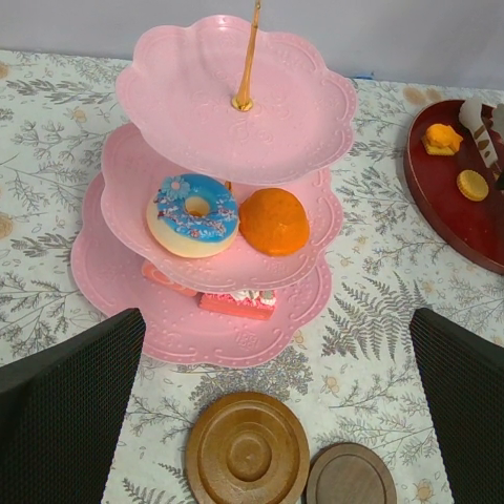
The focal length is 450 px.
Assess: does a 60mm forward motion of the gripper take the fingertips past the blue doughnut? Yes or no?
No

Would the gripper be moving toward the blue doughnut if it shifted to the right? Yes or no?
No

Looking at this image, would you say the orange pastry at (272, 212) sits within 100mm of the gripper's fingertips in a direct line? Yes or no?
No

